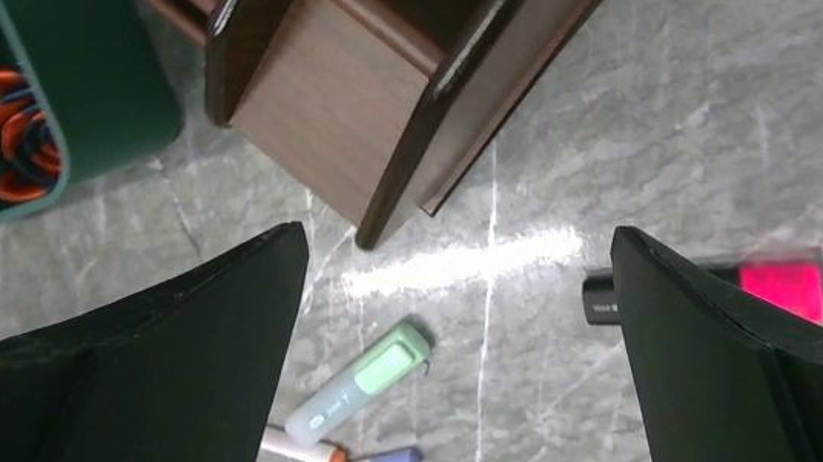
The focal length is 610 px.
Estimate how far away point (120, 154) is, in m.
0.31
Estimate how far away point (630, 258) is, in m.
0.13
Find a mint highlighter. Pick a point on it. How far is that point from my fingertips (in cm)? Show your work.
Where the fingertips would meet: pixel (454, 240), depth ≈ 14.9 cm
Mint highlighter: pixel (401, 349), depth ≈ 32.9 cm
Forward = object depth − fingertip depth = 32.9 − 14.9 = 18.0 cm
Right of the fingertips ≈ -3.6 cm
Down from the fingertips ≈ 8.2 cm
Straight-line distance = √(forward² + right² + down²) = √(18.0² + (-3.6)² + 8.2²) = 20.1 cm
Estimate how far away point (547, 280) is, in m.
0.31
